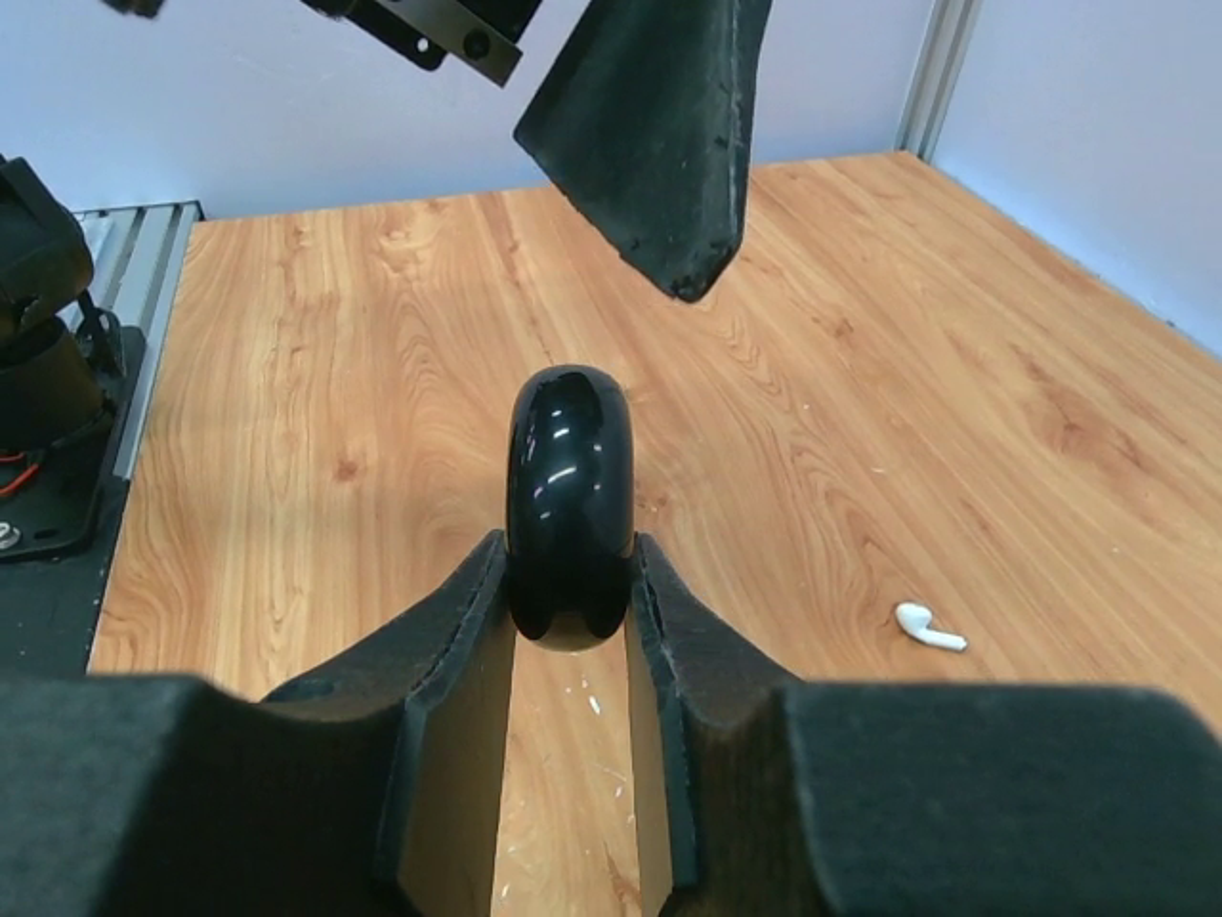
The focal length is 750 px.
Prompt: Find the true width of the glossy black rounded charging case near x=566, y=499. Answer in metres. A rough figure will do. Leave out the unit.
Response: 0.02

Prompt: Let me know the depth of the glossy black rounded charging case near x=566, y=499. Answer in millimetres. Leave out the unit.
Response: 110

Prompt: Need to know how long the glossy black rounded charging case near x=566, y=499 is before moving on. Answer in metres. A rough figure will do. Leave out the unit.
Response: 0.05

